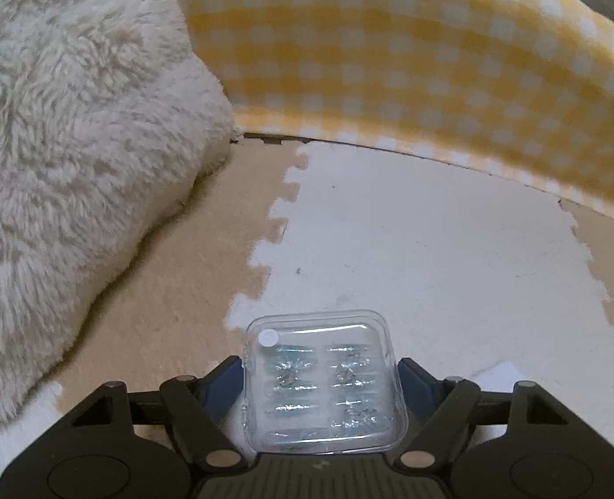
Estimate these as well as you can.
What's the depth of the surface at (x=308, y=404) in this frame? 0.15 metres.
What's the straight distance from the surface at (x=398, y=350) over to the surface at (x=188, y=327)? 0.12 metres.
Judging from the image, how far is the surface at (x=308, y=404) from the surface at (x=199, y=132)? 0.19 metres.
